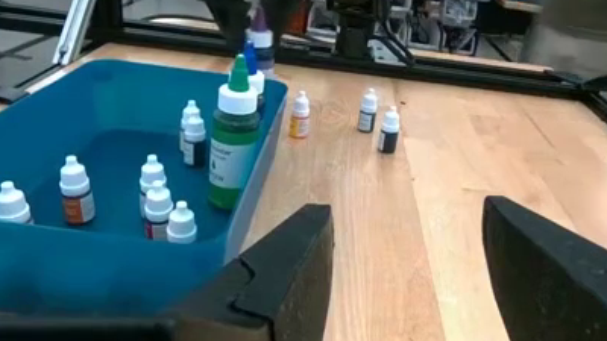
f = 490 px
The gripper must shift which way to line up with the small white-capped bottle @ (11,197), left or right? Tell me briefly.
=> It's left for the small white-capped bottle @ (11,197).
How far to go forward till I'm level with the small white-capped bottle @ (11,197)? Report lengths in millimetres. No need to be exact. Tell me briefly.
=> I'd say 147 mm.
